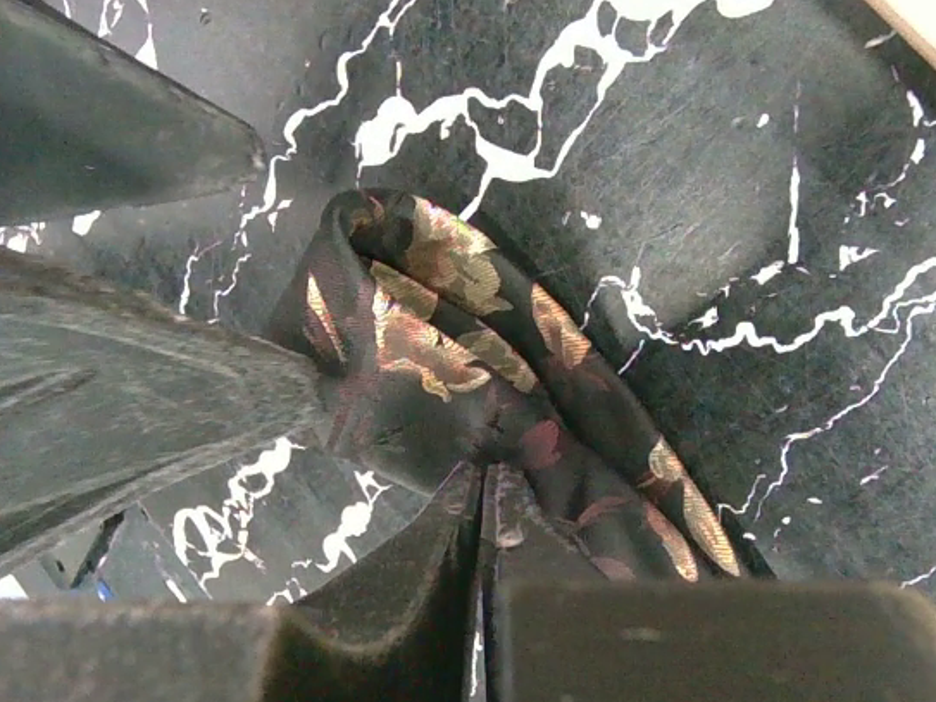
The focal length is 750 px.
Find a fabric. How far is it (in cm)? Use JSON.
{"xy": [471, 378], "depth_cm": 14.6}
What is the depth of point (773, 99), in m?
0.135
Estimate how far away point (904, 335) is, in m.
0.135
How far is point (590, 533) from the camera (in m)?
0.154
